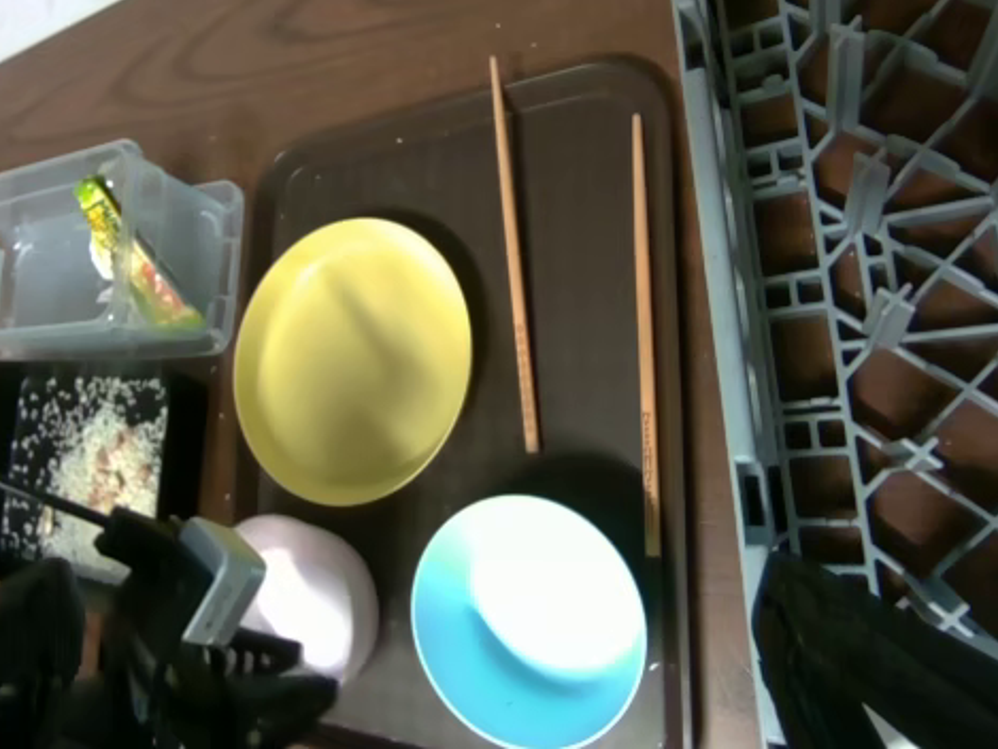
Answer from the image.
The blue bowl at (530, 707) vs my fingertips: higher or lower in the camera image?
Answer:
lower
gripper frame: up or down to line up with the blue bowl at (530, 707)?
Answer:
down
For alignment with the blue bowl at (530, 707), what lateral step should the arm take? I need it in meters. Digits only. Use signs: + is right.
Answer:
+0.063
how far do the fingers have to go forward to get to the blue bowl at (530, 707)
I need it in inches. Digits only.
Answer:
6.8
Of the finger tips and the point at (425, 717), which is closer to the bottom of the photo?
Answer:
the point at (425, 717)
